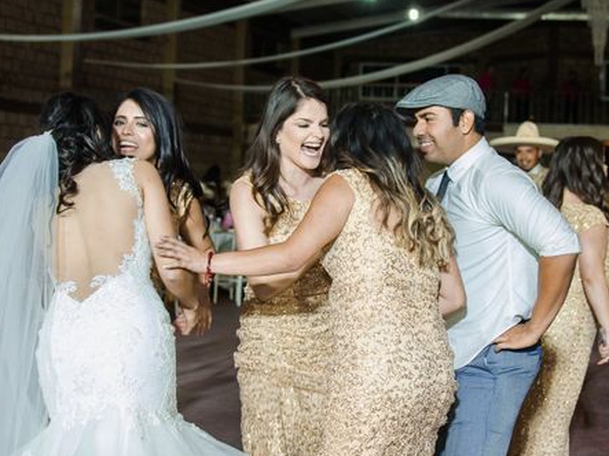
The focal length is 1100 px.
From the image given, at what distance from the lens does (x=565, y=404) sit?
421 centimetres

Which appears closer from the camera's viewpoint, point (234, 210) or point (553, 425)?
point (234, 210)

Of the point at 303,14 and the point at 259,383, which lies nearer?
the point at 259,383

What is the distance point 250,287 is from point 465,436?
72 cm

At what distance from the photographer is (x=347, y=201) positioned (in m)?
2.48

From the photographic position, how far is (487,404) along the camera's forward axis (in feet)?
9.36

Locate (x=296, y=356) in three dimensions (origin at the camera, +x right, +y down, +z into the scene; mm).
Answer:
(-23, 361, 3066)

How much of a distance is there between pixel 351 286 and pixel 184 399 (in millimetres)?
4126

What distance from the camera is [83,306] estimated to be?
9.22ft

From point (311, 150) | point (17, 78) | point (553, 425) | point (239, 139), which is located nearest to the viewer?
point (311, 150)

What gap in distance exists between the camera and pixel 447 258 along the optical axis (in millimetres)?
2638

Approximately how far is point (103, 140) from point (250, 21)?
18.5 metres

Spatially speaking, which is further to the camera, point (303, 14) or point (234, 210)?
point (303, 14)

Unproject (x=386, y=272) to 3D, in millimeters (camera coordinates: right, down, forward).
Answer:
(188, 102, 2495)

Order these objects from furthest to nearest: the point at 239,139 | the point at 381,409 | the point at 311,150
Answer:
the point at 239,139 > the point at 311,150 > the point at 381,409

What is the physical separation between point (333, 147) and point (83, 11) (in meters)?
13.4

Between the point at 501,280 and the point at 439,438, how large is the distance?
0.48 m

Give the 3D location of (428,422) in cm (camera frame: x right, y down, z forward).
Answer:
(29, 46, 256)

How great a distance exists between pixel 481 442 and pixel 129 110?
1415 mm

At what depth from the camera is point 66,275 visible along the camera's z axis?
112 inches

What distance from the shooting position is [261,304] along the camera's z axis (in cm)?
310

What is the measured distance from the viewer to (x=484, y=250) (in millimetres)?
2921

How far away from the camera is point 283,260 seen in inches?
97.8
